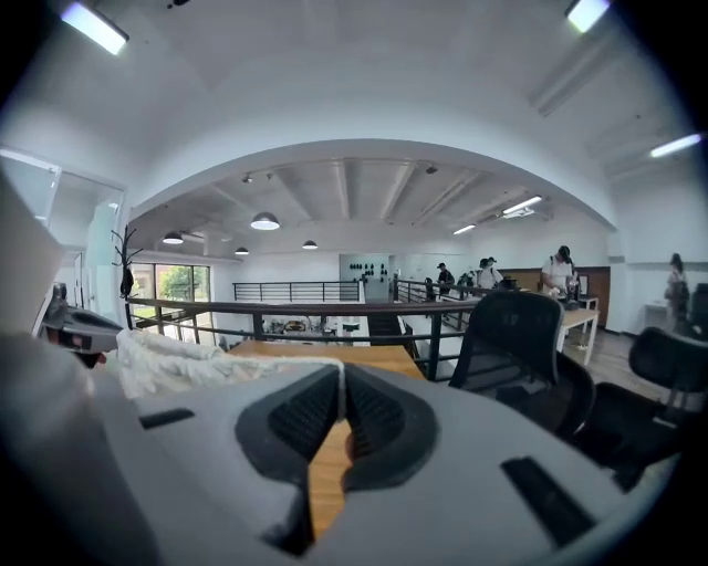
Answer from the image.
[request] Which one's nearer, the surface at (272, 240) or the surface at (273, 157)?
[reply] surface at (273, 157)
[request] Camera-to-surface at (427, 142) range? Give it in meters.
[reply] 0.93
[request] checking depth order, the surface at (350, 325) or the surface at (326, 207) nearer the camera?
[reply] surface at (326, 207)
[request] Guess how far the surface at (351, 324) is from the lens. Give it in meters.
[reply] 6.50
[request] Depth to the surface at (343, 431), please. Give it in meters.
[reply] 0.37
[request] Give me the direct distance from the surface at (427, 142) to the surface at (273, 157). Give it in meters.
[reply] 1.17
